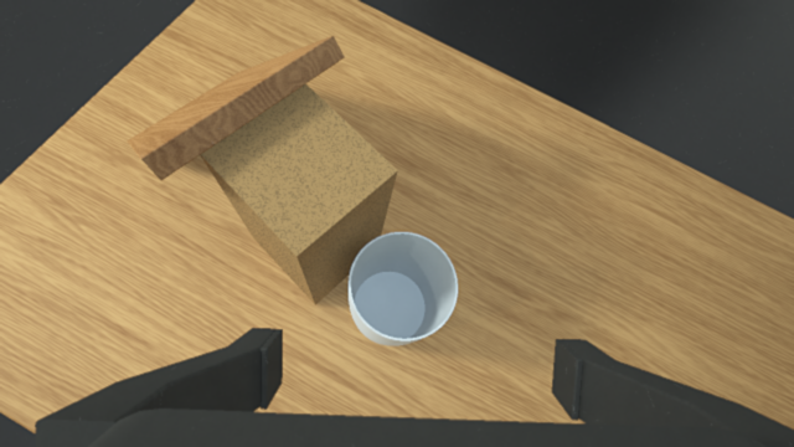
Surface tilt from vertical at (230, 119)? 48 degrees
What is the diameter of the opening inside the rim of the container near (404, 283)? 70 mm
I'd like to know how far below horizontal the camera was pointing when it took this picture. 68 degrees
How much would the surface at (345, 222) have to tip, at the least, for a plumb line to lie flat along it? 1 degree
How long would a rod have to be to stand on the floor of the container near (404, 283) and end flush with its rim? 91 mm
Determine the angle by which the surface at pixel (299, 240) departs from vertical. 90 degrees
